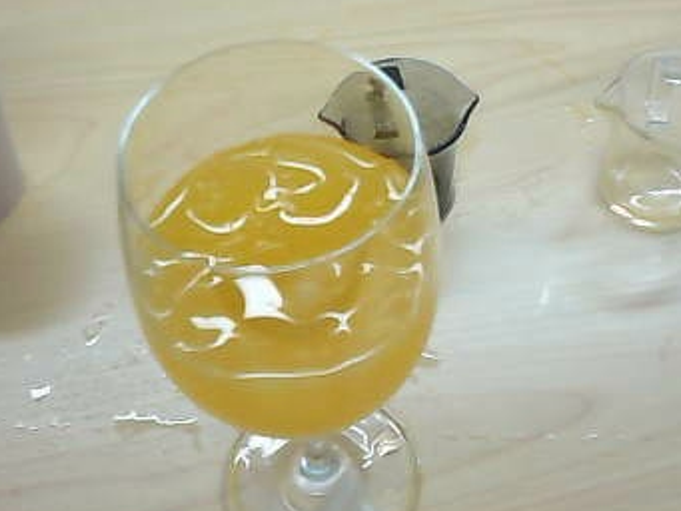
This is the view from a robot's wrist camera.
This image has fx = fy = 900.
Query: Give me the depth of the surface at (430, 294).
a. 22.7 centimetres
b. 45.1 centimetres
Result: a
Query: Could you estimate how far the surface at (562, 52) is from the camera?
a. 48.0 centimetres
b. 101.2 centimetres
c. 22.7 centimetres
d. 10.8 centimetres
Result: a
Query: How far off is the surface at (32, 316) from whoever took this picture?
a. 87.4 centimetres
b. 40.1 centimetres
c. 129.1 centimetres
d. 59.2 centimetres
Result: b
Query: Is the surface at (640, 0) further away from the camera than the surface at (432, 480)?
a. No
b. Yes
Result: b
Query: Of the surface at (226, 480) and the surface at (634, 84), which lies nearer to the camera?
a. the surface at (226, 480)
b. the surface at (634, 84)
Result: a
Query: Let me check the distance from the surface at (32, 316) to the surface at (634, 84).
a. 69.1 centimetres
b. 31.5 centimetres
c. 14.4 centimetres
d. 151.6 centimetres
Result: b
